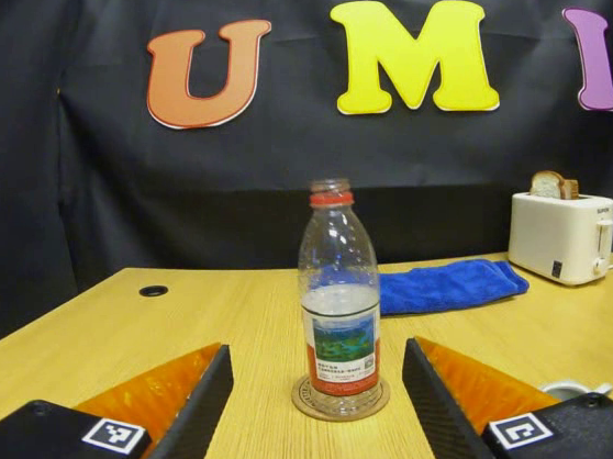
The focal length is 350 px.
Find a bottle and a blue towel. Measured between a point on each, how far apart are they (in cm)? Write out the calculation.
Bottle: pixel (341, 313), depth ≈ 23.5 cm
Blue towel: pixel (458, 286), depth ≈ 47.2 cm
Gap across the image ≈ 19.5 cm
Depth gap = 47.2 − 23.5 = 23.7 cm
Total distance = √(gap across the image² + depth gap²) = √(19.5² + 23.7²) = 30.7 cm
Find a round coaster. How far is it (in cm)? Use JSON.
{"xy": [302, 390], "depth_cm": 28.0}
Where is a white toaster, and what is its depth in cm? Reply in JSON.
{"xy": [560, 227], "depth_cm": 46.7}
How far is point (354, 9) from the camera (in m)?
0.63
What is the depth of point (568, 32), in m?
0.56
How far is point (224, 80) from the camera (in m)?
0.66
